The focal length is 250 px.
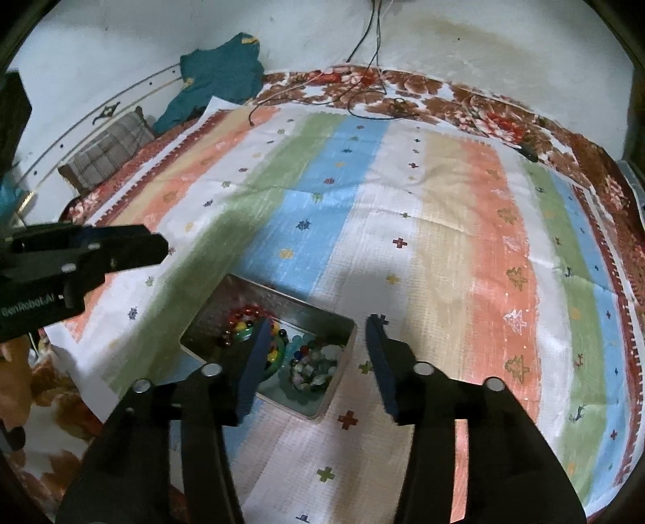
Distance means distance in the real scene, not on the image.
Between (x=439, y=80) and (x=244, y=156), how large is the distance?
75.9 cm

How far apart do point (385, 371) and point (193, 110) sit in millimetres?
992

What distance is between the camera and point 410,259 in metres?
0.309

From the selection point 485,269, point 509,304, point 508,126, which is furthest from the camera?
point 508,126

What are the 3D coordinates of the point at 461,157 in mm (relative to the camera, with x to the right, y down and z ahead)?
(317, -240, 462)

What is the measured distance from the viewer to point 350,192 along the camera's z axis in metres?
0.395

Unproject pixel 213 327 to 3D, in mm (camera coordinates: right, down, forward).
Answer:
(-113, 67, 236)

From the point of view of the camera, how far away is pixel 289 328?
26.4cm

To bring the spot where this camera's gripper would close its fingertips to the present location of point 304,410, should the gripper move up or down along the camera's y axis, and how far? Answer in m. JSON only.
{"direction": "down", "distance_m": 0.107}

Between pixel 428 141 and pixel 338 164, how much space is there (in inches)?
9.89

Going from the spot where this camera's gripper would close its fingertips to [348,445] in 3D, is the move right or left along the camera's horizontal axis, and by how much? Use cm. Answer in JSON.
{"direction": "right", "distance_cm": 2.4}

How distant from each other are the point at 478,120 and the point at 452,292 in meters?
0.659

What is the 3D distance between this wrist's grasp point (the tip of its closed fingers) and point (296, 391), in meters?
0.133

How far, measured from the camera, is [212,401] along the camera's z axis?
6.3 cm

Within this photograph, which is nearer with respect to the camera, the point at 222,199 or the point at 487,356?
the point at 487,356

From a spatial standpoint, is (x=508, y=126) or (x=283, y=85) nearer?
(x=508, y=126)

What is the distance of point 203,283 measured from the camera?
30.3cm

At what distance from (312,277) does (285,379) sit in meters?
0.129

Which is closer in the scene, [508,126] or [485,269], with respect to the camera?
[485,269]

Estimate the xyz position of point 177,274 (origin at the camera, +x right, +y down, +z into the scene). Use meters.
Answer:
(-0.207, 0.015, 0.314)

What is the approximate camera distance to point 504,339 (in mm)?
234

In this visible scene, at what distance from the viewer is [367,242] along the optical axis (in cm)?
33.2

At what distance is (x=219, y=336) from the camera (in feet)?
0.816

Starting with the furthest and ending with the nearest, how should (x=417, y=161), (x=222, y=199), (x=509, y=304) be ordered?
1. (x=417, y=161)
2. (x=222, y=199)
3. (x=509, y=304)

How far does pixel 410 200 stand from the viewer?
14.66 inches

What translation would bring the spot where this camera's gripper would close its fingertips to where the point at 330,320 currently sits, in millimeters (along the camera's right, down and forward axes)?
(6, 14, 87)

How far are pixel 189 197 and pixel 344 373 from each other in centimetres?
41.9
